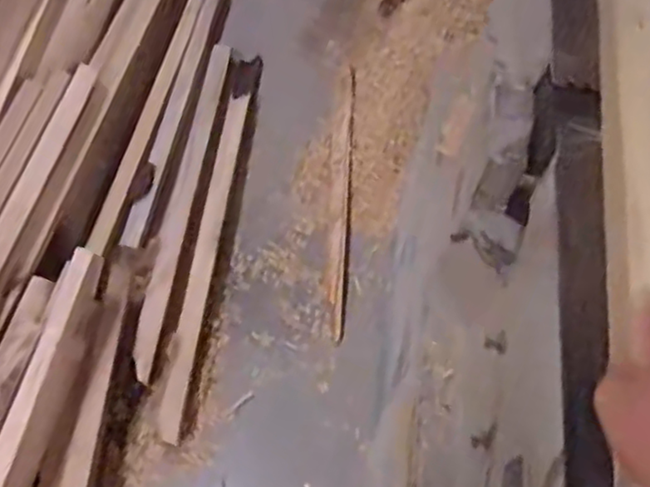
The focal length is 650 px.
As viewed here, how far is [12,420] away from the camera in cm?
108.2

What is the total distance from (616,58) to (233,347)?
0.92 meters

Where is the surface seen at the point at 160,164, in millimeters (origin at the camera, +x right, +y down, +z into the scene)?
(-378, -182, 1488)

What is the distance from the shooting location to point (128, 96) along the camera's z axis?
1.50 meters

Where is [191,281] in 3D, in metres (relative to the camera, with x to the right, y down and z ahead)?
(-0.278, 0.079, 1.354)

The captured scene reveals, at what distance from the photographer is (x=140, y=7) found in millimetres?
1654

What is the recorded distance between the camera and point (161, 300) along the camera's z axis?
132.3 cm

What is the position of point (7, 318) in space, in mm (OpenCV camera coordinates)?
(-579, 137, 1181)

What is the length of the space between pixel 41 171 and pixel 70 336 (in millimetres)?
382

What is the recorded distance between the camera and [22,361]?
3.663 feet

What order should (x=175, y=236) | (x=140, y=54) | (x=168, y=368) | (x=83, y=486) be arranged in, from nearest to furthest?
(x=83, y=486) → (x=168, y=368) → (x=175, y=236) → (x=140, y=54)

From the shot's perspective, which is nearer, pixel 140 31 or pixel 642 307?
pixel 642 307

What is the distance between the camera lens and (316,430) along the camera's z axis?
1.25m

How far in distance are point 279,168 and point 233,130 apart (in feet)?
0.49

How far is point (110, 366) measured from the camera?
1210 millimetres

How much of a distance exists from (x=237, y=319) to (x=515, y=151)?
82.4cm

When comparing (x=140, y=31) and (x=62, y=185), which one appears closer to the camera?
(x=62, y=185)

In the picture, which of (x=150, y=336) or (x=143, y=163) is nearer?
(x=150, y=336)

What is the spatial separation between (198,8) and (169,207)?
604 millimetres

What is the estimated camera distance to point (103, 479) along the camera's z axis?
114.8 cm

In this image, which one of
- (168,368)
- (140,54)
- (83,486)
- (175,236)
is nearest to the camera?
(83,486)

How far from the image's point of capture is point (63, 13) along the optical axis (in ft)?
5.42

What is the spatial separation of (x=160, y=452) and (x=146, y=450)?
0.03 metres
